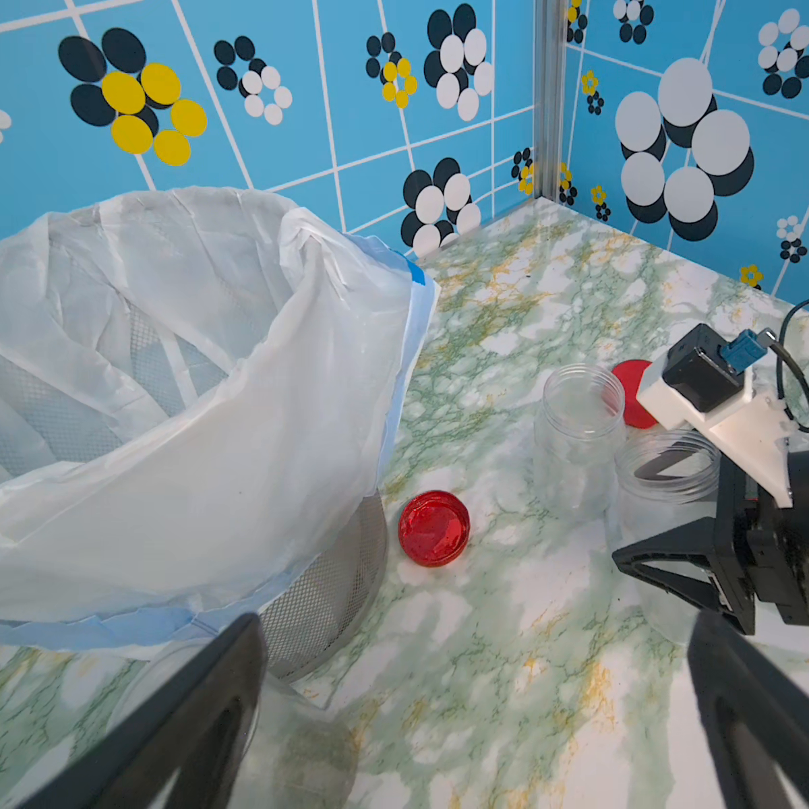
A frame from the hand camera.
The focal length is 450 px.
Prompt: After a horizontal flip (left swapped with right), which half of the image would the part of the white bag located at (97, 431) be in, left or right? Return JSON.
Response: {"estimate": "right"}

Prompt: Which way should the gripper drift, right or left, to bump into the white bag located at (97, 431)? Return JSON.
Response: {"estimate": "left"}

